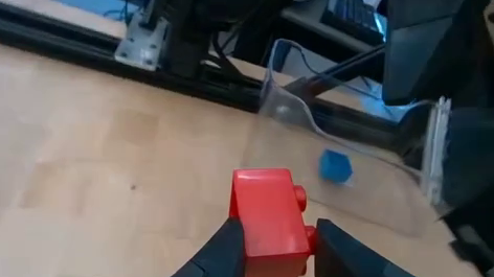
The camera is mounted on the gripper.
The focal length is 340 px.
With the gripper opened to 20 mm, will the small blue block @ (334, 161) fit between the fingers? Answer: nope
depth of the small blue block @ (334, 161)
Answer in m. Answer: The depth of the small blue block @ (334, 161) is 0.412 m.
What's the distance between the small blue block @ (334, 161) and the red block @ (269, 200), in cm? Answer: As the crow flies, the small blue block @ (334, 161) to the red block @ (269, 200) is 32.4 cm.
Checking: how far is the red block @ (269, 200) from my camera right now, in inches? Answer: In camera coordinates, the red block @ (269, 200) has a depth of 4.2 in.
